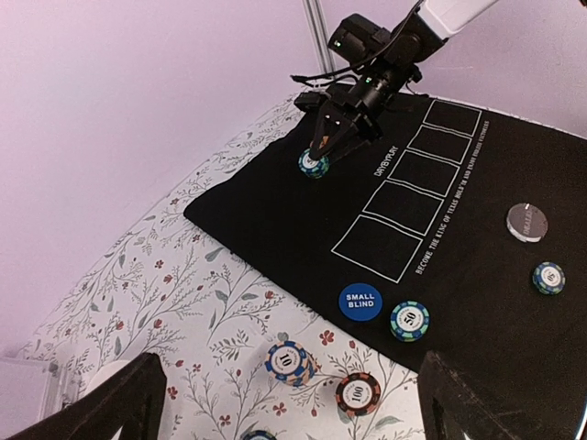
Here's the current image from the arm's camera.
Which one's further back, the red-brown chip at column 358, row 393 or the black disc? The black disc
Which one's further back, the glossy blue button or the green-rimmed chip at column 409, row 320? The glossy blue button
What's the z-distance of the teal chip at column 548, row 277 from the camera? Answer in centimetres. 26.7 cm
Estimate the glossy blue button's real width, not how big it looks in the image. Answer in centimetres. 4.9 cm
